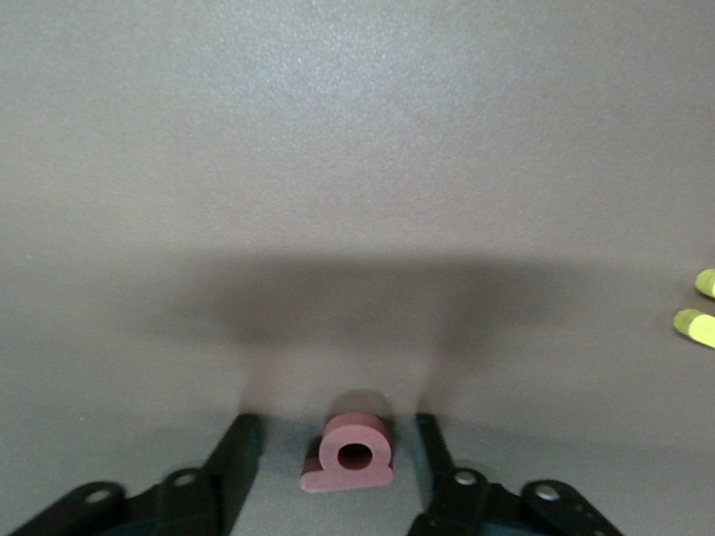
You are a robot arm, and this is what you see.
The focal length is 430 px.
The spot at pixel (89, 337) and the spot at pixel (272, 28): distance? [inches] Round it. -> About 5 in, straight-line.
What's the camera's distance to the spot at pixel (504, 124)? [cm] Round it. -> About 13 cm.
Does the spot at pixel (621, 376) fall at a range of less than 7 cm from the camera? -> no
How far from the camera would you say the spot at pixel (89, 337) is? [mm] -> 145 mm, roughly.
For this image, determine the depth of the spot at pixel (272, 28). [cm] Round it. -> That's 12 cm.
